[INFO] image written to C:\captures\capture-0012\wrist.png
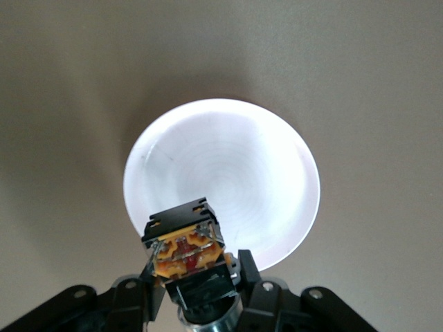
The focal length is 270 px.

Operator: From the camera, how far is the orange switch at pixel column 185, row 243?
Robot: 12.5 cm
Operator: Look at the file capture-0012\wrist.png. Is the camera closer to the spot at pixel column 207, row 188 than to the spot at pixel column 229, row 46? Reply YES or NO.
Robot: NO
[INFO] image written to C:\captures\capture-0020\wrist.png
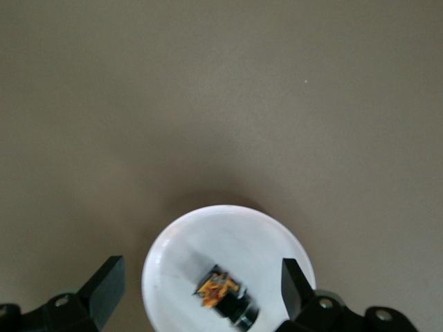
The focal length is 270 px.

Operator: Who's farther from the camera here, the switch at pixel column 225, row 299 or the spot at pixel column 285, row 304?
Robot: the switch at pixel column 225, row 299
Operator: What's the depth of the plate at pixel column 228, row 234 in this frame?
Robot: 29.2 cm
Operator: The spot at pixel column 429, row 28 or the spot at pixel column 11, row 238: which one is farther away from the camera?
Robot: the spot at pixel column 11, row 238
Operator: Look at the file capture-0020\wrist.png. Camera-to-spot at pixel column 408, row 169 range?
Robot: 27.8 cm
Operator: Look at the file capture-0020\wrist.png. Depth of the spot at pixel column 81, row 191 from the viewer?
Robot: 31.3 cm
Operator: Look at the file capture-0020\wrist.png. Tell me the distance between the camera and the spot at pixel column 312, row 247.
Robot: 29.1 cm
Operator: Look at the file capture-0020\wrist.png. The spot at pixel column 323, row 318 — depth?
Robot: 9.6 cm
